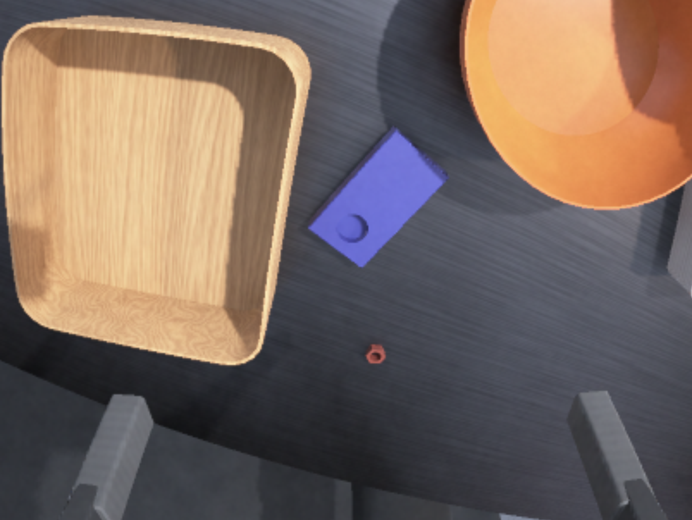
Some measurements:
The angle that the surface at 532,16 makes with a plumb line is 90°.
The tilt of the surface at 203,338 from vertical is 0°.
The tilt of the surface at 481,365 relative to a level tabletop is 0°.
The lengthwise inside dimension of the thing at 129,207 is 0.14 m.
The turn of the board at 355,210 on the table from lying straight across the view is 50°.
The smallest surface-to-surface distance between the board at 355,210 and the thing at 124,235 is 0.01 m.
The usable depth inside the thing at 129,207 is 0.05 m.
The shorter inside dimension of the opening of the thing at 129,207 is 0.12 m.
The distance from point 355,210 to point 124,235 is 0.12 m.
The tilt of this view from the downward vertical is 28°.
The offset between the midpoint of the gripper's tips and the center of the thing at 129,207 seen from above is 0.09 m.
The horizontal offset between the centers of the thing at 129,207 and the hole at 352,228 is 0.10 m.
